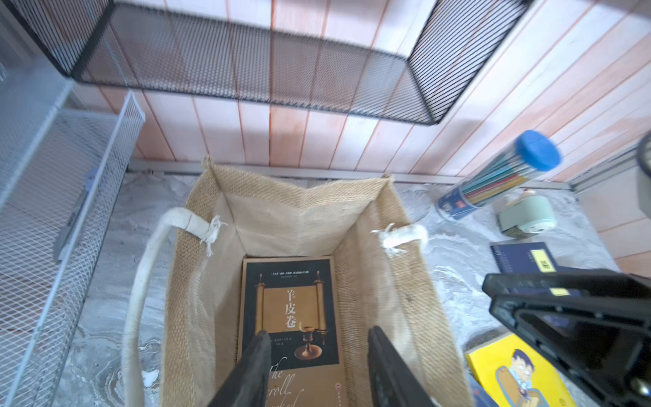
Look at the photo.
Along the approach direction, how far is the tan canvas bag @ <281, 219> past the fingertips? Estimated 16.4 centimetres.
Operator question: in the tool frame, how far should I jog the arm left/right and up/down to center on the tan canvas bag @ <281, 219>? Shift 4.4 centimetres to the left and 4.0 centimetres down.
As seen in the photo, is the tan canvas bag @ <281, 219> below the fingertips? No.
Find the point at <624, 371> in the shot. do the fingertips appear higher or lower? The fingertips are higher in the shot.
